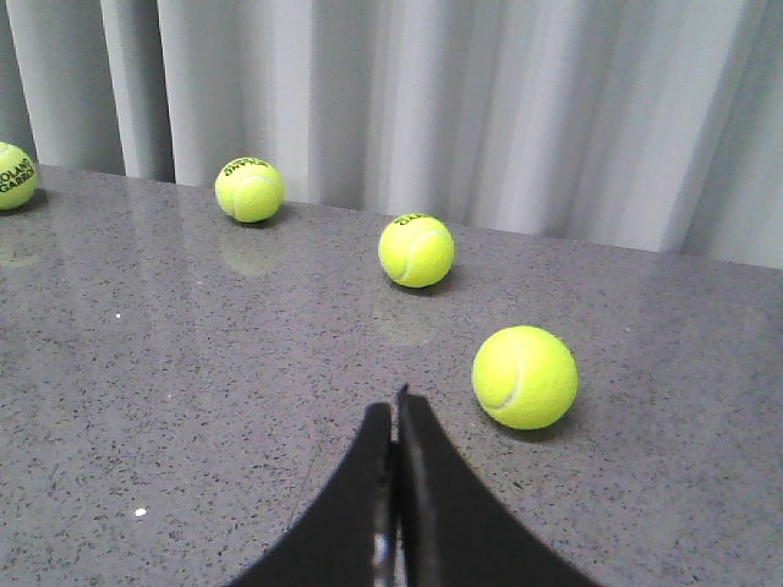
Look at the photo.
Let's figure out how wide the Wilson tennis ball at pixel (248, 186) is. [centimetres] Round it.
roughly 7 centimetres
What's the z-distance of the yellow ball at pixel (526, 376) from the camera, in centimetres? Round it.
The camera is 37 centimetres from the yellow ball at pixel (526, 376).
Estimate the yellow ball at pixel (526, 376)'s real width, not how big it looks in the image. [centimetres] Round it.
Best guess: 7 centimetres.
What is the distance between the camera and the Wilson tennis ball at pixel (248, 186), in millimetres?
599 millimetres from the camera.
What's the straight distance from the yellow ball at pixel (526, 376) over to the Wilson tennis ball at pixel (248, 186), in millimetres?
I'd say 354 millimetres.
